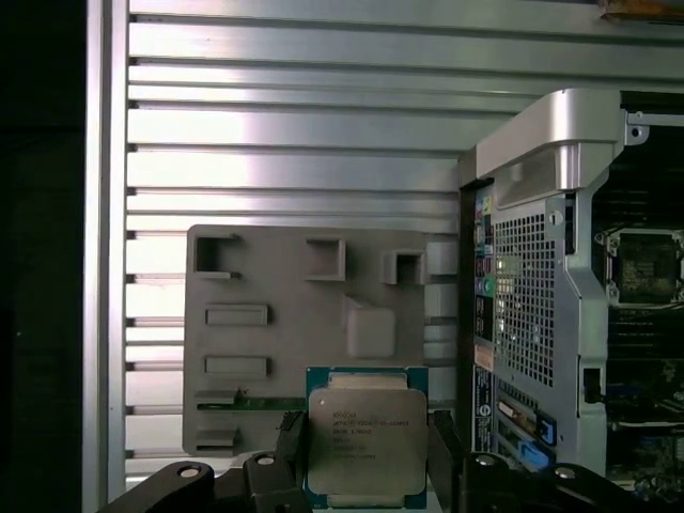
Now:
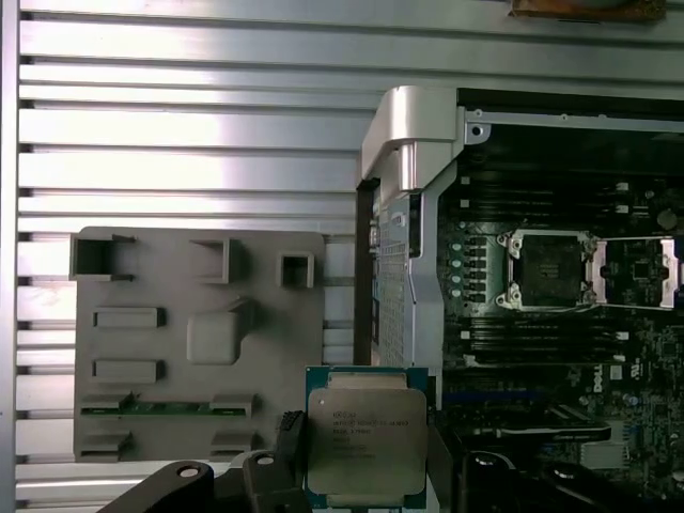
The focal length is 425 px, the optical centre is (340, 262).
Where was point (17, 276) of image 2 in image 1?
[125, 273]
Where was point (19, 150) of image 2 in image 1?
[127, 149]
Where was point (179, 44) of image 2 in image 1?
[283, 45]
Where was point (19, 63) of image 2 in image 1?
[128, 64]
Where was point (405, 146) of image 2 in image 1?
[565, 147]
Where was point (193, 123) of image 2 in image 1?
[298, 123]
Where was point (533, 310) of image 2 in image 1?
[630, 307]
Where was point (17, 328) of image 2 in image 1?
[126, 325]
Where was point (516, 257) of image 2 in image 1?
[614, 255]
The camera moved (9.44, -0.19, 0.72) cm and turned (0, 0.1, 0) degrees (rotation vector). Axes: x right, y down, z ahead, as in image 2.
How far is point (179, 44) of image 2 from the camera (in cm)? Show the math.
Match in image 1: (283, 45)
Lens distortion: small
Corrected for the turn = (283, 45) rotated by (0, -0.1, 0) degrees = (282, 45)
Disparity in x = 282 - 179 = 103 px
Pixels from centre = 282 - 340 = -58 px
Depth = (focal length * move right - pixels from centre * move ahead) / disparity = (425 * 9.44 - (-58) * 0.72) / 103 = (4012 - (-41.76)) / 103 = 4053.76 / 103 = 39.4 cm
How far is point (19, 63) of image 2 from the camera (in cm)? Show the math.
Match in image 1: (128, 64)
Lens distortion: small
Corrected for the turn = (128, 64) rotated by (0, -0.1, 0) degrees = (127, 64)
Disparity in x = 127 - 19 = 108 px
Pixels from centre = 127 - 340 = -213 px
Depth = (focal length * move right - pixels from centre * move ahead) / disparity = (425 * 9.44 - (-213) * 0.72) / 108 = (4012 - (-153.36)) / 108 = 4165.36 / 108 = 38.6 cm
